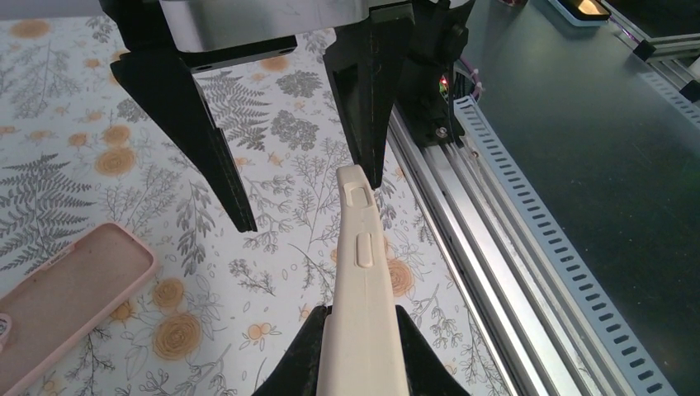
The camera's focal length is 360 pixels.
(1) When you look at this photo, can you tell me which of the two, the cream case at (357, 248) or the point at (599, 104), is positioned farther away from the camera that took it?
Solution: point at (599, 104)
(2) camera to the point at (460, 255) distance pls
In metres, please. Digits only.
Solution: 0.383
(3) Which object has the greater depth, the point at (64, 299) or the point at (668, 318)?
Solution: point at (668, 318)
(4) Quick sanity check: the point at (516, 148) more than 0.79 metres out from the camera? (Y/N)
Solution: N.
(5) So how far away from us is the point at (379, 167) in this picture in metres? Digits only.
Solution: 0.167
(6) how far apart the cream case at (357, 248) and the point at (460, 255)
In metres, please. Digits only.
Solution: 0.317
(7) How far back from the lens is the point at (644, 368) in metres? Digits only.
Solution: 0.333
